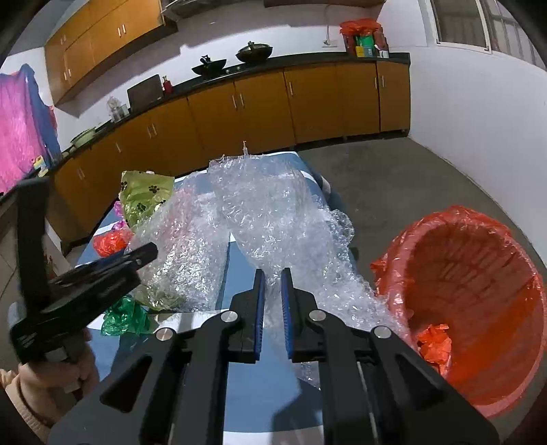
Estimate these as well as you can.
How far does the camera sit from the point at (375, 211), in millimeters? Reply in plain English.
The point at (375, 211) has a depth from the camera of 996 millimeters.
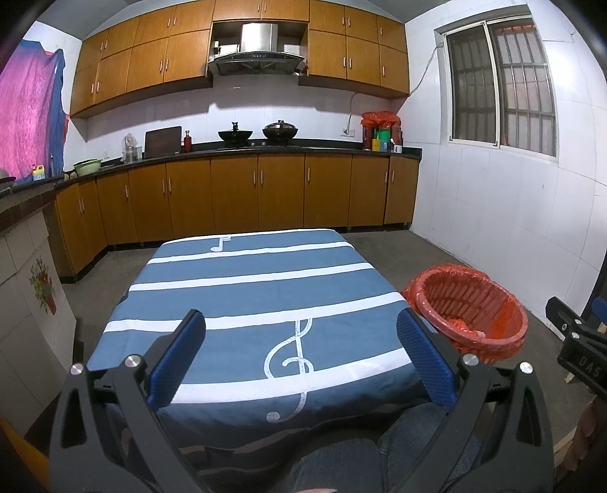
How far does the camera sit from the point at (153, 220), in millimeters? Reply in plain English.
The point at (153, 220) has a depth from the camera of 1664 millimeters.
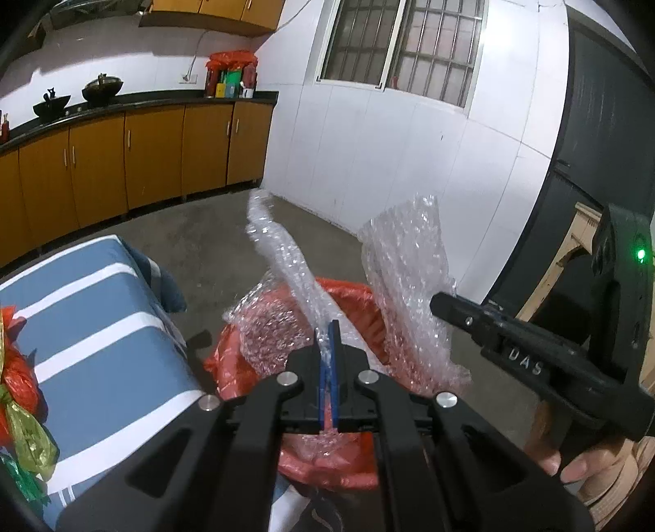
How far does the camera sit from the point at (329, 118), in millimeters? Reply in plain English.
The point at (329, 118) has a depth from the camera of 1454 millimeters.
